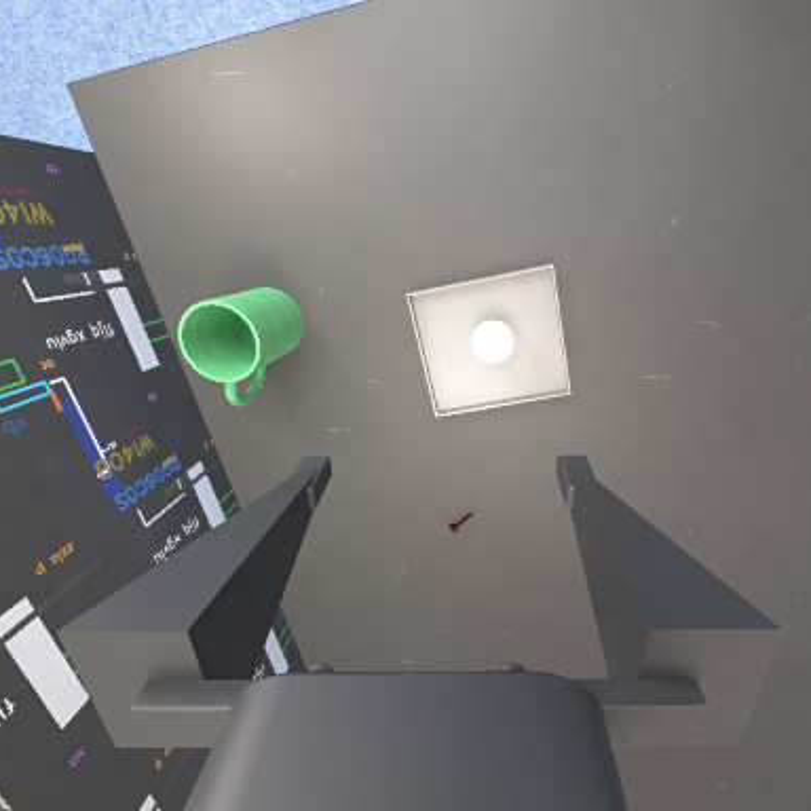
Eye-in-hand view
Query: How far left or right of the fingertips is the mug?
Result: left: 22.9 cm
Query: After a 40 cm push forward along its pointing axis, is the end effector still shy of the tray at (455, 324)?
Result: no
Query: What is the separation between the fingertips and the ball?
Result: approximately 28.9 cm
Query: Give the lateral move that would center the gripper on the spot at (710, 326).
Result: right: 25.0 cm
